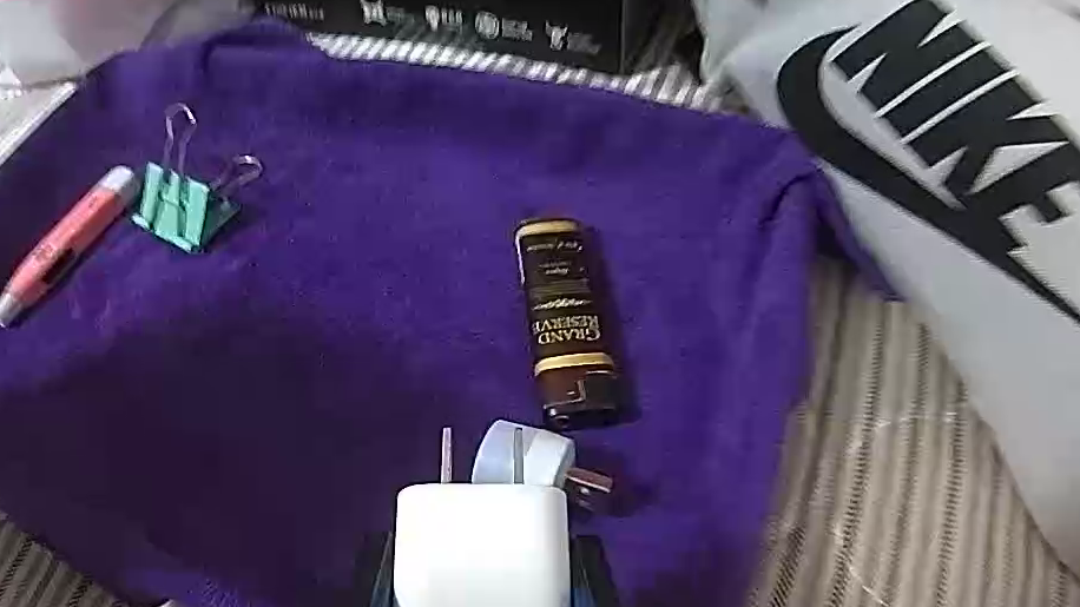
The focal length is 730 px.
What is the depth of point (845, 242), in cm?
22.0
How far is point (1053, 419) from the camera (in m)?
0.154
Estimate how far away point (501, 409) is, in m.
0.215
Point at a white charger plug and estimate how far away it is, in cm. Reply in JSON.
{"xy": [481, 591], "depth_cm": 10.4}
